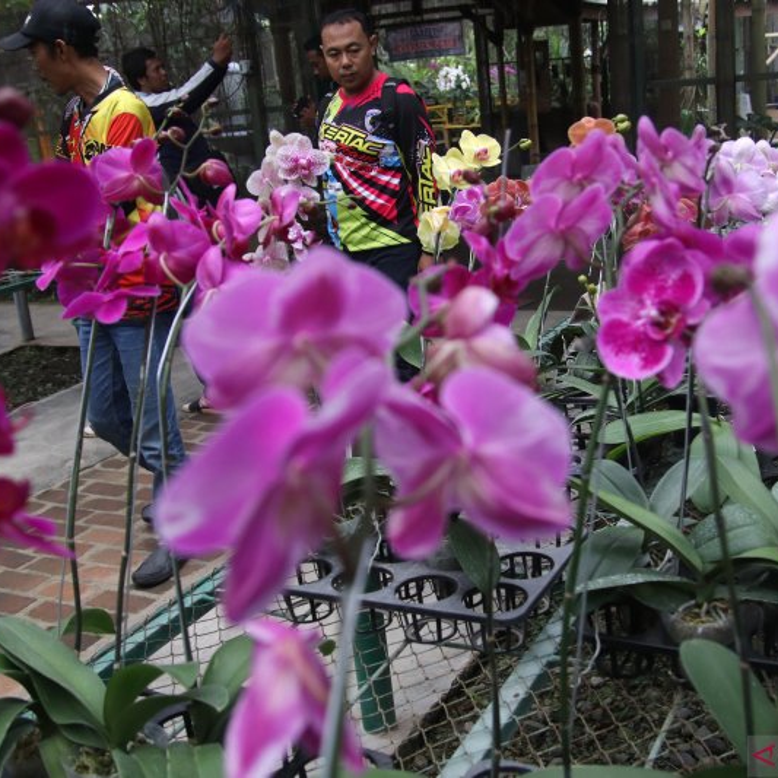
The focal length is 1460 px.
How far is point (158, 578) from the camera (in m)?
3.522
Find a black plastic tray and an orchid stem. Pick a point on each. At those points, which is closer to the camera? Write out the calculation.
Black plastic tray: at (435, 596), depth ≈ 243.5 cm
Orchid stem: at (575, 572), depth ≈ 176.0 cm
Comparison: 176.0 < 243.5
Closer to the camera: orchid stem
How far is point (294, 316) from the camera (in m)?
1.391
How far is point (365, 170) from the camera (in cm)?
372.3
